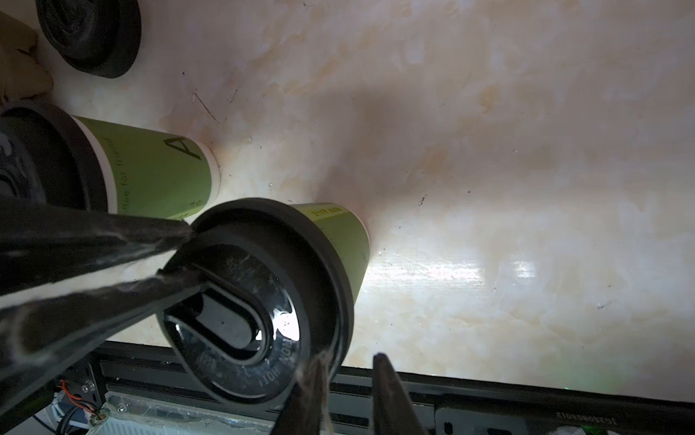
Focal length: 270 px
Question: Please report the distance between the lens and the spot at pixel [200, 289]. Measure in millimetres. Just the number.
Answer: 105

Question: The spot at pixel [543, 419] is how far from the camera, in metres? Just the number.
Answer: 0.192

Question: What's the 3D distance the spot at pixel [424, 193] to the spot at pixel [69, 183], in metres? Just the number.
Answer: 0.206

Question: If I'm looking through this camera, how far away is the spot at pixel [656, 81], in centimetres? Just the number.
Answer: 14.9

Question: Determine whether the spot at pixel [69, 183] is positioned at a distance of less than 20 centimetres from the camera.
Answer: yes

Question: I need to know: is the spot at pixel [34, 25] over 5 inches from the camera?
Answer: yes

